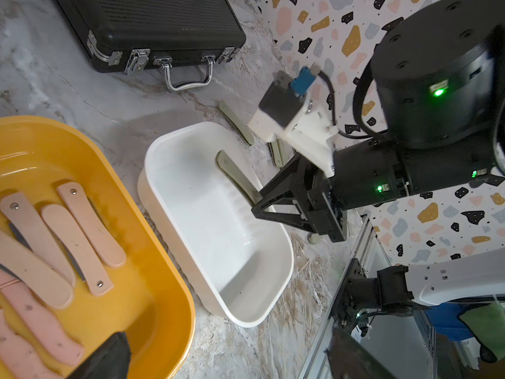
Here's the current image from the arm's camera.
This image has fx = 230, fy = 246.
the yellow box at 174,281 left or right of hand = Left
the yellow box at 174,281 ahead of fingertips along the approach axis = 11.8 cm
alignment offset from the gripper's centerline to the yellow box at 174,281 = Left by 5.6 cm; down by 8.0 cm
